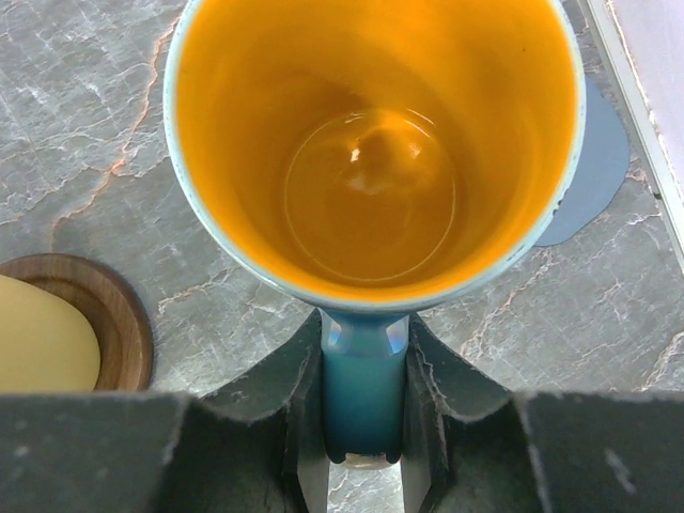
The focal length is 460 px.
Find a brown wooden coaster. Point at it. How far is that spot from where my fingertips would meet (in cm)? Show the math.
Where the fingertips would meet: at (364, 310), depth ~ 15.0 cm
Brown wooden coaster: at (71, 277), depth ~ 19.7 cm
Forward = object depth - fingertip depth = 19.7 - 15.0 = 4.7 cm
Right of the fingertips ~ -12.6 cm
Down from the fingertips ~ -0.8 cm
Total distance = sqrt(forward**2 + right**2 + down**2) = sqrt(4.7**2 + (-12.6)**2 + (-0.8)**2) = 13.5 cm
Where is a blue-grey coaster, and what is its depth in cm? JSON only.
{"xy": [603, 166], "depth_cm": 21.1}
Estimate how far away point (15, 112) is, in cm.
21.0
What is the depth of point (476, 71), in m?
0.109
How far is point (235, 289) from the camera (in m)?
0.205
